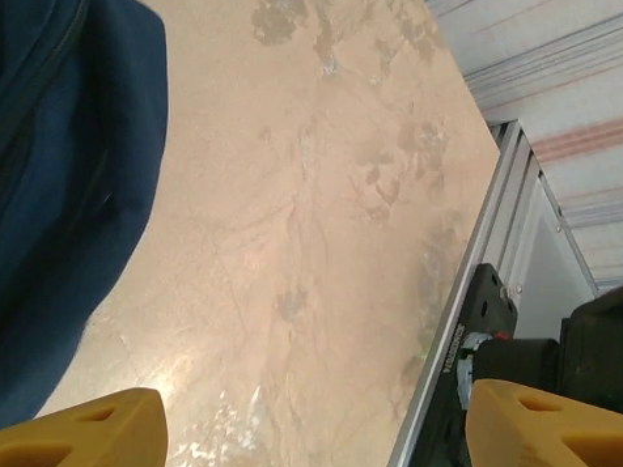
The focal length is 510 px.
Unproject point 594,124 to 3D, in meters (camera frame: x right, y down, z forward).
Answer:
(0.282, -0.108, 0.507)

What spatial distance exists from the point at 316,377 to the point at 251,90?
0.517 ft

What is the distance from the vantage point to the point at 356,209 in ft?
1.061

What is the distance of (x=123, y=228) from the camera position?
0.658 ft

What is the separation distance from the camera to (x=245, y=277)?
25.2cm

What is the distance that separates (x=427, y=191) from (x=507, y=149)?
0.167 meters

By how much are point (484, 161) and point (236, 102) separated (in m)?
0.288

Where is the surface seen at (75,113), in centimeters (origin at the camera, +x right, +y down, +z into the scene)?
(-9.1, -4.6, 19.6)

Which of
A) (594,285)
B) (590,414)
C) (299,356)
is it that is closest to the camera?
(590,414)

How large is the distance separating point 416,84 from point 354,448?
0.888 feet

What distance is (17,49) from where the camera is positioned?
0.591ft

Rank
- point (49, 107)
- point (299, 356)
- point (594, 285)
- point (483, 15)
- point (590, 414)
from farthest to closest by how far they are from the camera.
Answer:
point (594, 285)
point (483, 15)
point (299, 356)
point (49, 107)
point (590, 414)

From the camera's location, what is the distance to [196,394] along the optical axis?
22.3cm

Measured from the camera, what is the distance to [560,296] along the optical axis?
55.8 cm

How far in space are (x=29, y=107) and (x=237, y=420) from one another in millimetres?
157

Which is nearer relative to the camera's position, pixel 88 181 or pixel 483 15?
pixel 88 181

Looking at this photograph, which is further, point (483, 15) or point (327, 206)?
point (483, 15)

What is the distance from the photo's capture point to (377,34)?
0.372 m

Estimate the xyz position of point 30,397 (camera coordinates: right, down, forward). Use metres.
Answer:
(-0.094, 0.055, 0.172)

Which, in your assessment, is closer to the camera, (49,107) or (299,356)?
(49,107)

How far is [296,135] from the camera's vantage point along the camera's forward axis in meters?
0.293

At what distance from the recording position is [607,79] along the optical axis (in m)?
0.469

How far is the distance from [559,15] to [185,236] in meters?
0.395
